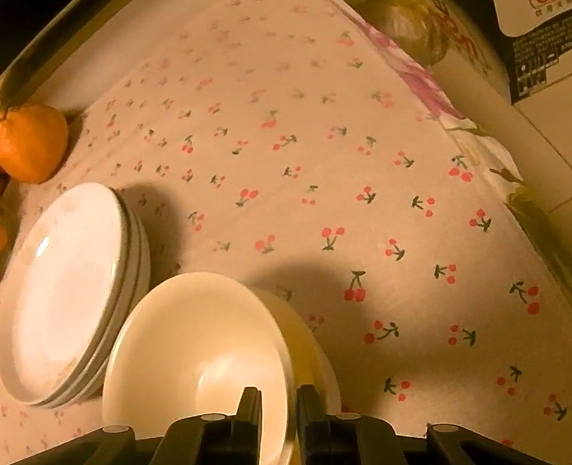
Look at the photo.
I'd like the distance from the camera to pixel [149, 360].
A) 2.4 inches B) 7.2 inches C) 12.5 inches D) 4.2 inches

B) 7.2 inches

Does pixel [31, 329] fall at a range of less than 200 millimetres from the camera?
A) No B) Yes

A) No

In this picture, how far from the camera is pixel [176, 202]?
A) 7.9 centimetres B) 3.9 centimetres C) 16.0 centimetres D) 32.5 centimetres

D) 32.5 centimetres

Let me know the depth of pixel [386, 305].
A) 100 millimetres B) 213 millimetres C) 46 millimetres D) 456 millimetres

B) 213 millimetres

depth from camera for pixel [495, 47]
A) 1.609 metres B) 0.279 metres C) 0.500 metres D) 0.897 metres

C) 0.500 metres

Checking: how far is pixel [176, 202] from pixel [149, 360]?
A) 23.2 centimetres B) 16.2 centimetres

B) 16.2 centimetres

